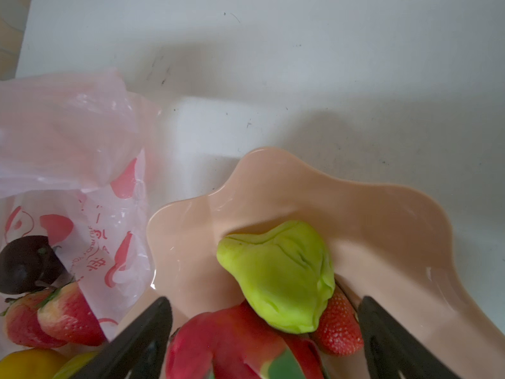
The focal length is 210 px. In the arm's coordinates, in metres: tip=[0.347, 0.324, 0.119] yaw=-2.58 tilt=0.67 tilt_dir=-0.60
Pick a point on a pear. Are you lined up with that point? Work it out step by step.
Pear: pixel (279, 275)
Where the gripper would land if lowered vertically: (277, 287)
Gap right in the image ≈ 0.001 m
Gap up in the image ≈ 0.005 m
Image right, in the arm's axes = (cos(yaw), sin(yaw)) = (cos(-2.58), sin(-2.58)) = (-0.846, -0.533)
Image up, in the arm's axes = (-sin(yaw), cos(yaw)) = (0.533, -0.846)
Move = gap right × image right + gap up × image up = 0.001 × (-0.846, -0.533) + 0.005 × (0.533, -0.846) = (0.002, -0.005) m
Goal = tip + move = (0.347, 0.324) + (0.002, -0.005) = (0.349, 0.319) m
Distance to move = √(0.002² + (-0.005)²) = 0.005 m
Lined up (within 0.02 m)? 0.005 < 0.02, so yes
